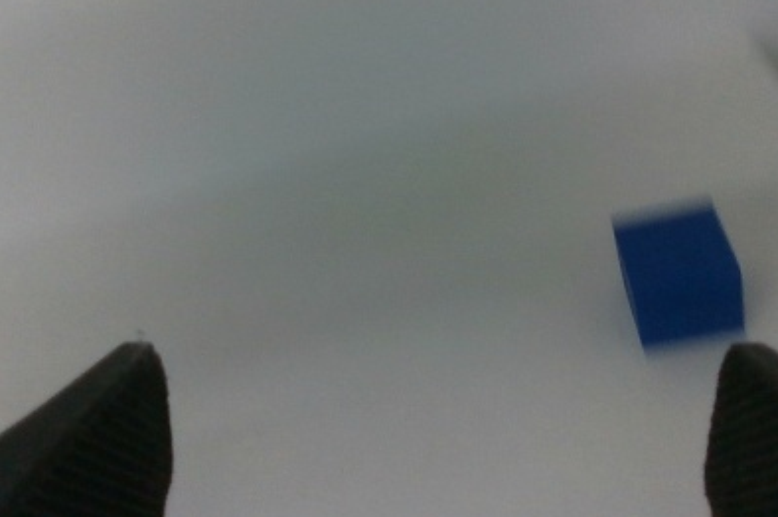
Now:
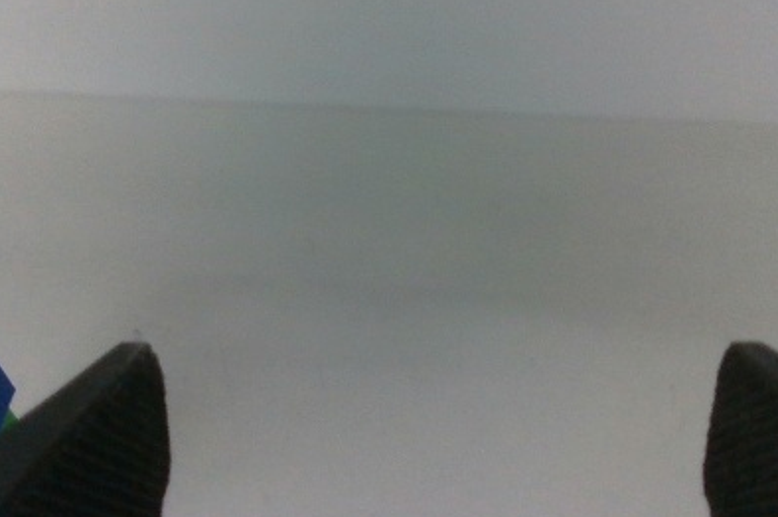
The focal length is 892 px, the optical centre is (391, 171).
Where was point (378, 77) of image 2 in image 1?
[250, 99]
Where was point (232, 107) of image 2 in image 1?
[118, 178]
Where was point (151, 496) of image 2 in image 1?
on the gripper
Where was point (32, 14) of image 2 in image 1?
out of view
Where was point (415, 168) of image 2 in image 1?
[313, 175]
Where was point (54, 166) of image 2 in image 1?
out of view
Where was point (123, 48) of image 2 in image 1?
out of view
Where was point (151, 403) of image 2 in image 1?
on the gripper
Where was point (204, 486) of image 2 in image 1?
out of view
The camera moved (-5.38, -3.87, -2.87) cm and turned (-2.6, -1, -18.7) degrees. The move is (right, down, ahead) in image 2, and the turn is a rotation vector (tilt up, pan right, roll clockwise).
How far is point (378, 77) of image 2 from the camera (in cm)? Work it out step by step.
Match in image 1: (250, 99)
Lens distortion: small
Without the rotation = (250, 99) rotated by (2.6, 1, 18.7) degrees = (302, 20)
Parallax in x = 302 − 378 = -76 px
Pixels from centre = 302 − 391 = -89 px
Depth = (focal length × move right − pixels from centre × move ahead) ÷ parallax = (892 × (-5.38) − (-89) × (-2.87)) ÷ (-76) = (-4798.96 − 255.43) ÷ (-76) = -5054.39 ÷ (-76) = 66.5 cm
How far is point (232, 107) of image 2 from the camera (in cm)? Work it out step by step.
Match in image 1: (118, 178)
Lens distortion: small
Without the rotation = (118, 178) rotated by (2.6, 1, 18.7) degrees = (153, 53)
Parallax in x = 153 − 232 = -79 px
Pixels from centre = 153 − 391 = -238 px
Depth = (focal length × move right − pixels from centre × move ahead) ÷ parallax = (892 × (-5.38) − (-238) × (-2.87)) ÷ (-79) = (-4798.96 − 683.06) ÷ (-79) = -5482.02 ÷ (-79) = 69.4 cm
